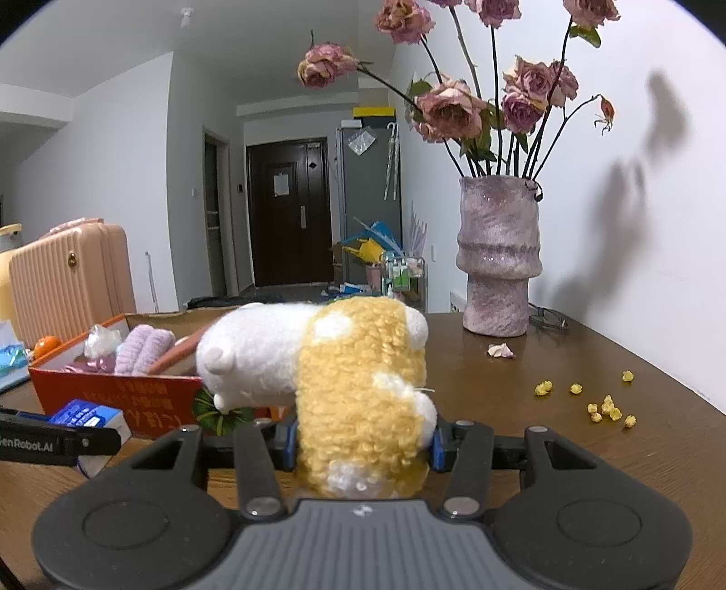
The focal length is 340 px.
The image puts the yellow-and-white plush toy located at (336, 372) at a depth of 117 millimetres.
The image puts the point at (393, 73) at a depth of 2594 millimetres.
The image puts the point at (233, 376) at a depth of 136 millimetres.
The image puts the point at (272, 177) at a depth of 4366 millimetres.
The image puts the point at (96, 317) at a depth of 474 millimetres.
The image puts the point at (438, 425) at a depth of 108 millimetres.
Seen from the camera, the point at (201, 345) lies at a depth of 138 millimetres.
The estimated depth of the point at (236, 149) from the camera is 3909 millimetres.
